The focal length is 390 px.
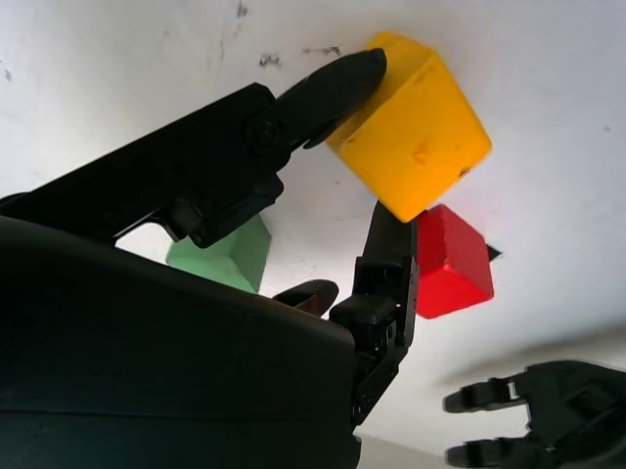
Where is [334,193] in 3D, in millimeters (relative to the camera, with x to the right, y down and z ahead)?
(8, -26, 239)

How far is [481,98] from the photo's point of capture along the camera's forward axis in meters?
0.179

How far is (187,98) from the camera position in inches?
7.82

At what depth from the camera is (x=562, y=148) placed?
19.4cm

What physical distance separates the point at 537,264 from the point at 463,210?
8.1 centimetres

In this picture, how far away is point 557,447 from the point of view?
10.82 inches

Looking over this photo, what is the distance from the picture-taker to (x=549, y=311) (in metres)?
0.315

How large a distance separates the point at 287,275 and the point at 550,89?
22.4 cm

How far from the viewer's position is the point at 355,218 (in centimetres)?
25.4

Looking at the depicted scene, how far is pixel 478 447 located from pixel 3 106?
1.511 feet

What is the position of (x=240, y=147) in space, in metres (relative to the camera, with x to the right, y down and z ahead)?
(-0.019, -0.020, 0.088)

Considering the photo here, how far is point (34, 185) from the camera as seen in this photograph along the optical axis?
27.2 centimetres

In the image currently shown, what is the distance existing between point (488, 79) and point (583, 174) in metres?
0.082

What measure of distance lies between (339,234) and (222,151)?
0.188 m

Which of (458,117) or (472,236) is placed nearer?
(458,117)

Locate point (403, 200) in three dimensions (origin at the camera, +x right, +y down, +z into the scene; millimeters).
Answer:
(31, -13, 146)

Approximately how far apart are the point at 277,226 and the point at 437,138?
0.155 meters

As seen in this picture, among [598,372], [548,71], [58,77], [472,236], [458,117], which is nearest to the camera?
[458,117]

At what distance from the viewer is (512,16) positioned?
15.1cm

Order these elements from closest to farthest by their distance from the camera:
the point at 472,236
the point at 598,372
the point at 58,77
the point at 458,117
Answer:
1. the point at 458,117
2. the point at 58,77
3. the point at 472,236
4. the point at 598,372

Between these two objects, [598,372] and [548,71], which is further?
[598,372]

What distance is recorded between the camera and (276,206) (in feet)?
0.837

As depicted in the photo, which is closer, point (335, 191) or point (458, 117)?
point (458, 117)
